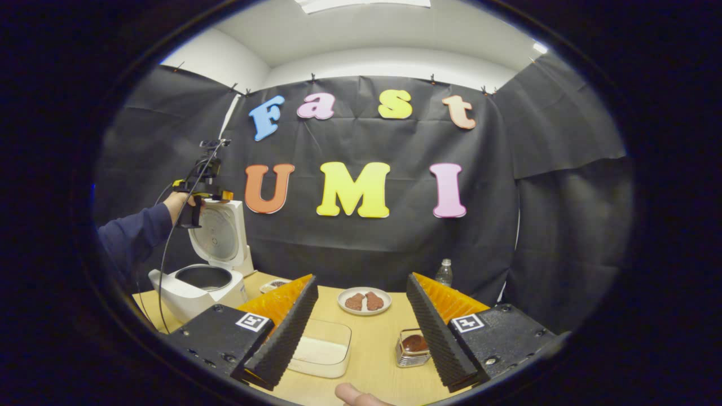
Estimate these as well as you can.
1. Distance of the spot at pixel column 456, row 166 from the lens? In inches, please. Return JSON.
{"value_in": 32.2}
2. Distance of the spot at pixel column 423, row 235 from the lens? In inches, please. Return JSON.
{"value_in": 32.0}
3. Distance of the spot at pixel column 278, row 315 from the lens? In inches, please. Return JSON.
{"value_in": 3.2}
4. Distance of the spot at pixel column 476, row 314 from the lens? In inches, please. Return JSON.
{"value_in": 2.5}
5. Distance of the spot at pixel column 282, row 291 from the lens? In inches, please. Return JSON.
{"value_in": 4.3}
